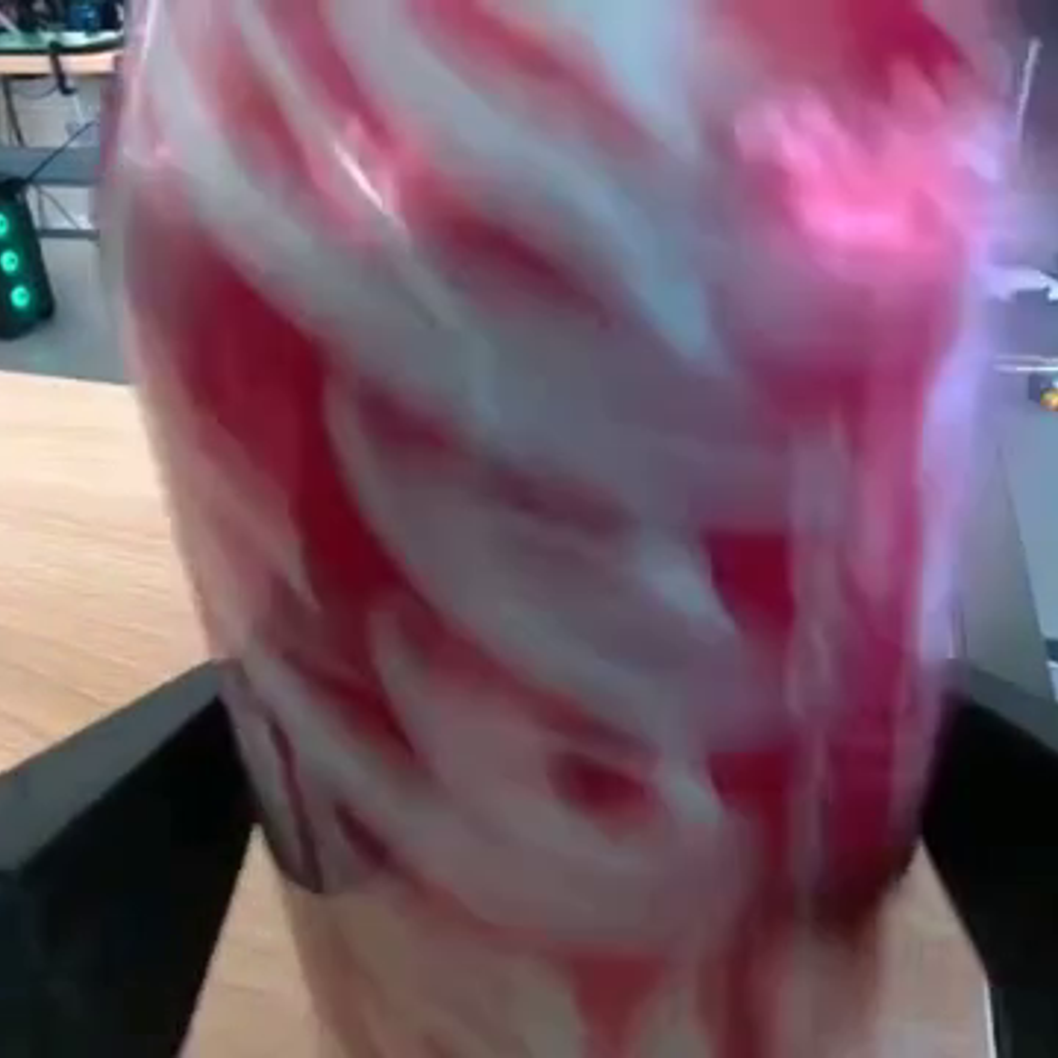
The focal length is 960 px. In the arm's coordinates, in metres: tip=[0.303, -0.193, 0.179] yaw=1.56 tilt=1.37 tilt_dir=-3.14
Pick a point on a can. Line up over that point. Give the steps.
Can: at (571, 468)
Spot straight below the gripper: (598, 948)
Error right in the image ≈ -0.002 m
Error up in the image ≈ -0.029 m (measured parallel to the ground, though from here the point appears above the landing spot)
Image right, in the arm's axes = (cos(yaw), sin(yaw)) = (cos(1.56), sin(1.56)) = (0.011, 1.000)
Image up, in the arm's axes = (-sin(yaw), cos(yaw)) = (-1.000, 0.011)
Move = error right · image right + error up · image up = -0.002 · (0.011, 1.000) + (-0.029) · (-1.000, 0.011) = (0.029, -0.002) m
Target = tip + move = (0.303, -0.193) + (0.029, -0.002) = (0.332, -0.195) m
Distance to move = √(0.029² + (-0.002)²) = 0.029 m
Lined up already (within 0.02 m)? 0.029 ≥ 0.02, so no
